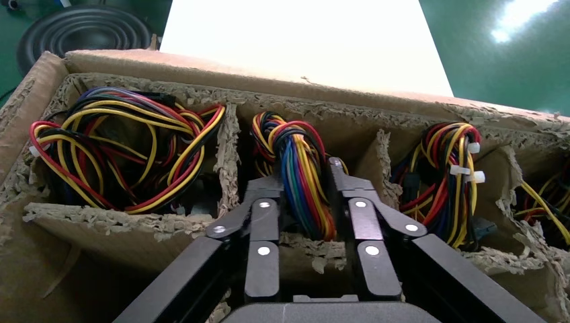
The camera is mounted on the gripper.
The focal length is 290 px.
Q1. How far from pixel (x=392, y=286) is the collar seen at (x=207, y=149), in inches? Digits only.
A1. Not in the image

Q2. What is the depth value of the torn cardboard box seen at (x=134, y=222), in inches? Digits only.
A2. 5.6

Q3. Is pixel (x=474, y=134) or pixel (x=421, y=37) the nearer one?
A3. pixel (x=474, y=134)

